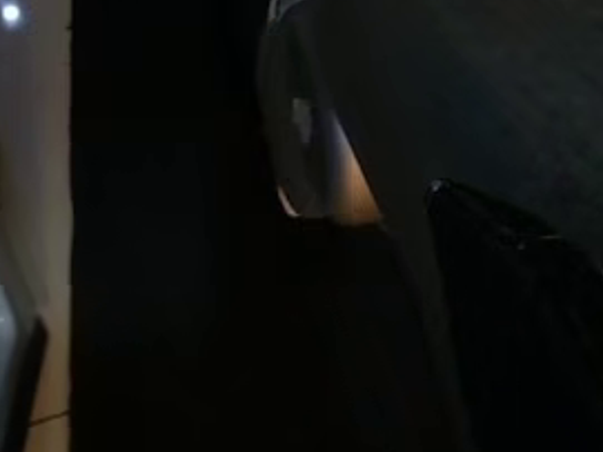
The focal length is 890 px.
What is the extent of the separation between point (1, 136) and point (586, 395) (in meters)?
0.521

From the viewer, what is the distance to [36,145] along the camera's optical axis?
560 millimetres

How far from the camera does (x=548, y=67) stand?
0.474ft

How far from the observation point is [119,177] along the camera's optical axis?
0.594 meters

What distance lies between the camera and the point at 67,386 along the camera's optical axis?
2.094 ft

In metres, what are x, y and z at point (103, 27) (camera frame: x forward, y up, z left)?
(0.556, 0.127, 0.126)

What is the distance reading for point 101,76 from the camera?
0.565m

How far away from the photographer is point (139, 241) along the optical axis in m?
0.617

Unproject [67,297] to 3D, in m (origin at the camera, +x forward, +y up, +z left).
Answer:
(0.606, -0.049, 0.159)

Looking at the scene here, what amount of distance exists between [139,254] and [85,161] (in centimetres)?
7.9

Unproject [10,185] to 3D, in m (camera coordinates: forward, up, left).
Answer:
(0.563, 0.025, 0.188)

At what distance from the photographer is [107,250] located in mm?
612

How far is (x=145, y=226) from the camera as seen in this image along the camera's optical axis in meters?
0.613

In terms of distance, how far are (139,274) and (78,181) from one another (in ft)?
0.268

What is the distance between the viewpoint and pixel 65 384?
0.636m
